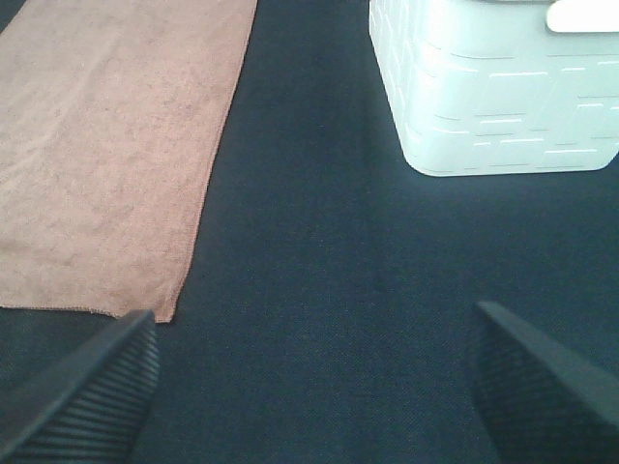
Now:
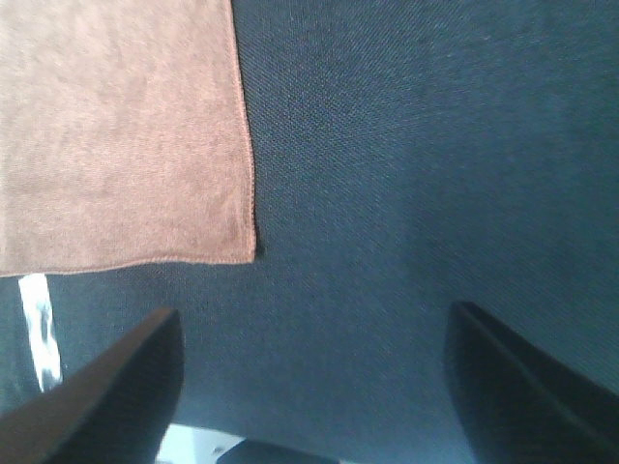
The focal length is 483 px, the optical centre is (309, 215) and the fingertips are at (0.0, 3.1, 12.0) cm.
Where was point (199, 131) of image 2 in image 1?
[159, 242]
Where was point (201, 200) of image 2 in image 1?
[143, 281]
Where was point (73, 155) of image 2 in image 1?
[55, 235]
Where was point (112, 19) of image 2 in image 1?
[125, 174]
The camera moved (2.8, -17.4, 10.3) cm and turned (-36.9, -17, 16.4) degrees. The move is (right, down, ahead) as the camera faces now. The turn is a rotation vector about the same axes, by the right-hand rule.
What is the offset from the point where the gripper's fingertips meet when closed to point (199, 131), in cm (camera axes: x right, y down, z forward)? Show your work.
Same point in image 1: (159, 242)
Lens distortion: small
Without the rotation = (159, 242) rotated by (36.9, 17, -16.4) degrees = (263, -68)
Disparity in y = -68 - 131 = -199 px
Pixels from centre = -68 - 215 = -283 px
Depth = (focal length * move down - pixels from centre * move ahead) / disparity = (483 * (-17.4) - (-283) * 10.3) / (-199) = (-8404.2 - (-2914.9)) / (-199) = -5489.3 / (-199) = 27.6 cm
Right of the camera = (x - centre x) * depth / focal length = (199 - 309) * 27.6 / 483 = -6.3 cm
Down from the camera = (y - centre y) * depth / focal length = (131 - 215) * 27.6 / 483 = -4.8 cm
Offset = (right, down, depth) - fingertips = (-6.3, -4.8, 27.6) - (0.0, 3.1, 12.0) = (-6.3, -7.9, 15.6) cm
Would closing now pinch that exact spot? no
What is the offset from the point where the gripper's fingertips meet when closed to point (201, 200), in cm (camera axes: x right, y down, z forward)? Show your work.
Same point in image 1: (143, 281)
Lens distortion: small
Without the rotation = (143, 281) rotated by (36.9, 17, -16.4) degrees = (265, -18)
Disparity in y = -18 - 200 = -218 px
Pixels from centre = -18 - 215 = -233 px
Depth = (focal length * move down - pixels from centre * move ahead) / disparity = (483 * (-17.4) - (-233) * 10.3) / (-218) = (-8404.2 - (-2399.9)) / (-218) = -6004.3 / (-218) = 27.5 cm
Right of the camera = (x - centre x) * depth / focal length = (201 - 309) * 27.5 / 483 = -6.1 cm
Down from the camera = (y - centre y) * depth / focal length = (200 - 215) * 27.5 / 483 = -0.9 cm
Offset = (right, down, depth) - fingertips = (-6.1, -0.9, 27.5) - (0.0, 3.1, 12.0) = (-6.1, -4.0, 15.5) cm
Would closing now pinch that exact spot? no
